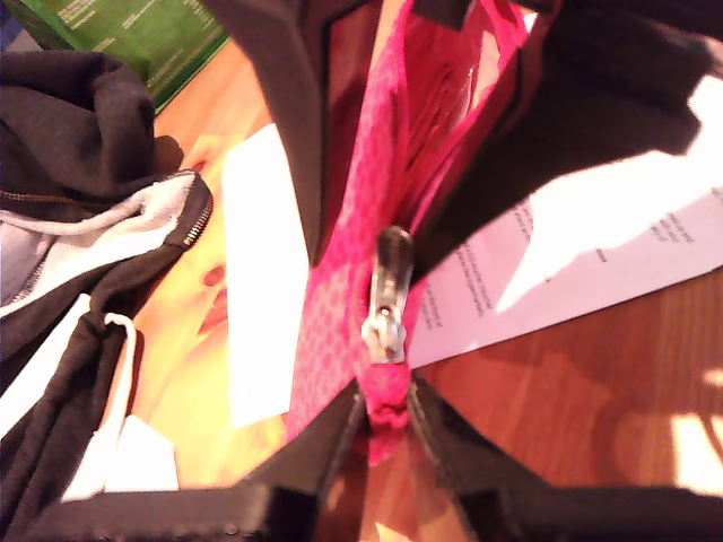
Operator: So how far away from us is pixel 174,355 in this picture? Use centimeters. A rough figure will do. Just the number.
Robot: 30
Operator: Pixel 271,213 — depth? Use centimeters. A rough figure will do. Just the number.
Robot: 33
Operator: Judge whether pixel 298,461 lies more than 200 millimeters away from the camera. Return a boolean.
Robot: false
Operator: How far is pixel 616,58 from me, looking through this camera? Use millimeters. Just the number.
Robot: 92
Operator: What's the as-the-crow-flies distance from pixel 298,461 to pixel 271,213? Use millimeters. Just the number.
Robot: 255
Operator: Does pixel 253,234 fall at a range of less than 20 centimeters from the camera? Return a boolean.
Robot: false
